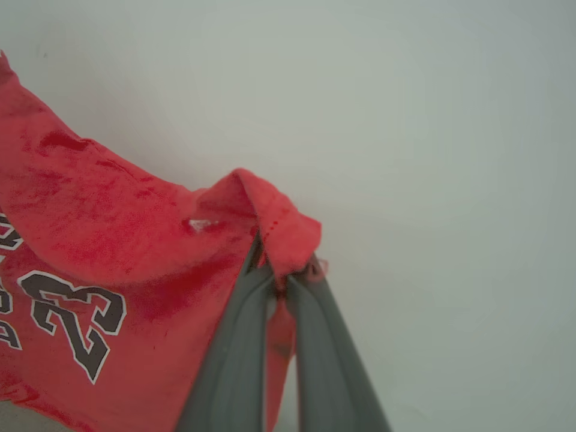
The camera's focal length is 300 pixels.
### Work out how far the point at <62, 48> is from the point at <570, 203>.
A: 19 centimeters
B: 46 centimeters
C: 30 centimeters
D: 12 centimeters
B

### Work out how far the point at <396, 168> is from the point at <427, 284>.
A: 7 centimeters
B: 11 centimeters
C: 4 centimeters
B

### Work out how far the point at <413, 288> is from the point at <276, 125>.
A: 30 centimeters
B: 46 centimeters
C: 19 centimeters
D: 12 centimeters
C

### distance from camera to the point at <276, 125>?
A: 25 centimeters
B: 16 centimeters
A

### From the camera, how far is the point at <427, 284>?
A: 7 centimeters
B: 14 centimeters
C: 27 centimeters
C

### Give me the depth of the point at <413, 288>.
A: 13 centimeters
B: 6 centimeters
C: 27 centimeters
C

